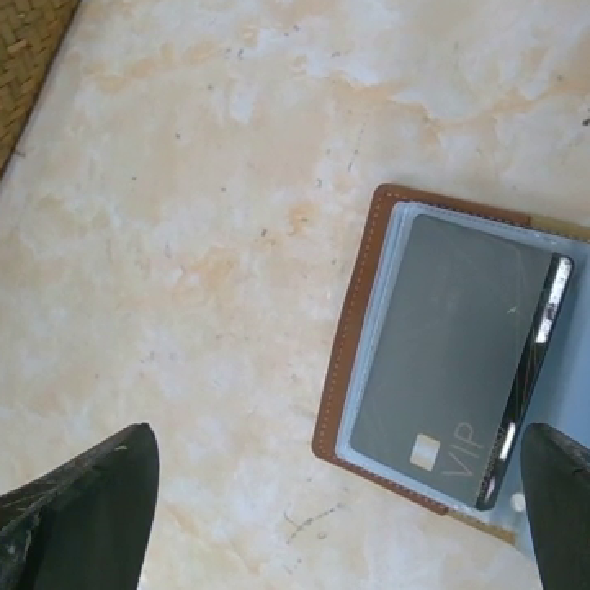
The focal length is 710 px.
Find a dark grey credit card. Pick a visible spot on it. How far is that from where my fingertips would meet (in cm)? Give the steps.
Where the fingertips would meet: at (339, 437), depth ≈ 14.9 cm
Dark grey credit card: at (476, 298), depth ≈ 22.4 cm
Forward = object depth − fingertip depth = 22.4 − 14.9 = 7.5 cm
Right of the fingertips ≈ 4.1 cm
Down from the fingertips ≈ -3.4 cm
Total distance = √(forward² + right² + down²) = √(7.5² + 4.1² + (-3.4)²) = 9.2 cm
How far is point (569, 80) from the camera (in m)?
0.218
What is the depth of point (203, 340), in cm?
30.2
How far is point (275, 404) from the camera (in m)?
0.284
